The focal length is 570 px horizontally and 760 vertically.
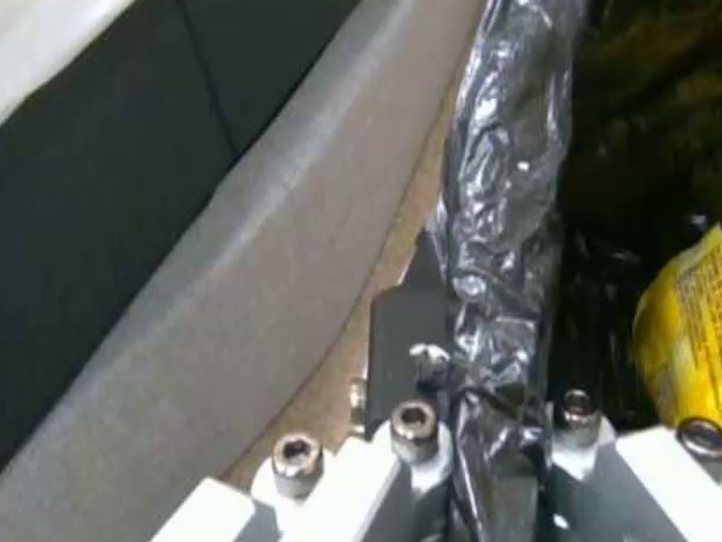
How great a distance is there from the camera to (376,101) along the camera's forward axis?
0.523 metres

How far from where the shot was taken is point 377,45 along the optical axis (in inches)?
20.16

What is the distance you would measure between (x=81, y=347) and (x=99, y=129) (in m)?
0.103

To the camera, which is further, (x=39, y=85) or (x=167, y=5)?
(x=167, y=5)

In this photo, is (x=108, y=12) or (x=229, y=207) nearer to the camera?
(x=108, y=12)

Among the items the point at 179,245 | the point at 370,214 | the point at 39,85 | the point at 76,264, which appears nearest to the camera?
the point at 39,85

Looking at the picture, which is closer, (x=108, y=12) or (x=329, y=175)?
(x=108, y=12)

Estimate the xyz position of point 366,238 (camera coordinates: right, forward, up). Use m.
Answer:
(0.006, 0.578, 0.024)

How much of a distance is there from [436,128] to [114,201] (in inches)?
17.14

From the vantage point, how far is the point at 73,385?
0.363m

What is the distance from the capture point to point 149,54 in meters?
0.351

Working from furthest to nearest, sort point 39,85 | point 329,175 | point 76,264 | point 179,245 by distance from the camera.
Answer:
point 329,175
point 179,245
point 76,264
point 39,85

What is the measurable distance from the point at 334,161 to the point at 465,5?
0.350 metres

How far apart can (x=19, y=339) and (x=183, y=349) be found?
10.9 cm

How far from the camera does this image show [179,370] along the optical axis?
16.38 inches

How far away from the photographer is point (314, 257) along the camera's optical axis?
0.496m

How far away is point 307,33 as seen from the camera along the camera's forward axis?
473 millimetres

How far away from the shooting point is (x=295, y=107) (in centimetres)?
46.8

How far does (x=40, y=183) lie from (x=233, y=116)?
0.481 ft

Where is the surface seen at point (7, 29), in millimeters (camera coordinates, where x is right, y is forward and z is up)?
(-144, 236, 74)

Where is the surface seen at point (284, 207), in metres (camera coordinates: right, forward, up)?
(-0.058, 0.438, 0.036)

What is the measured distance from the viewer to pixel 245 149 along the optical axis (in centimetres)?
44.6

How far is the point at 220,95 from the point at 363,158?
6.11 inches
